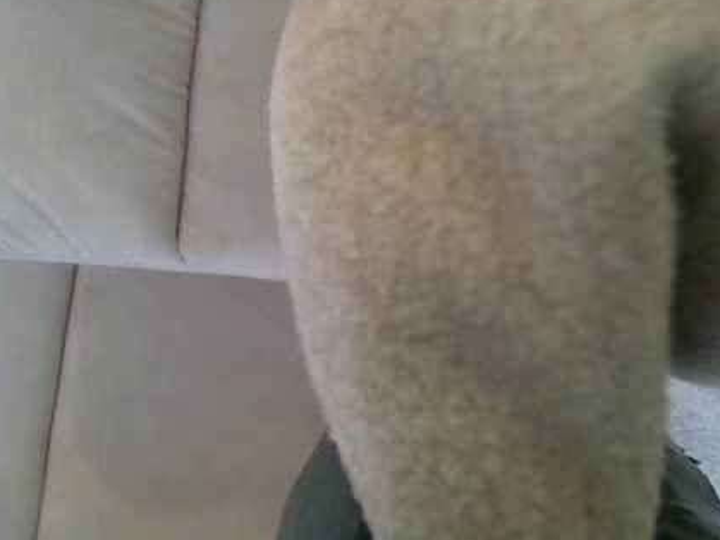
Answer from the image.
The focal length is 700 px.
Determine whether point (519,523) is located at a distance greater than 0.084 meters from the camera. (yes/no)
No.

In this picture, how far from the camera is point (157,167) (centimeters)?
54.1 centimeters.

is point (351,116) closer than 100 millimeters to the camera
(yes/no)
Yes.

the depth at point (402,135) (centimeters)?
5.6 centimeters.

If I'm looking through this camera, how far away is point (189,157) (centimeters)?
55.3 centimeters.

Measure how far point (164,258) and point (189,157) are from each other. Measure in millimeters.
82 millimeters.

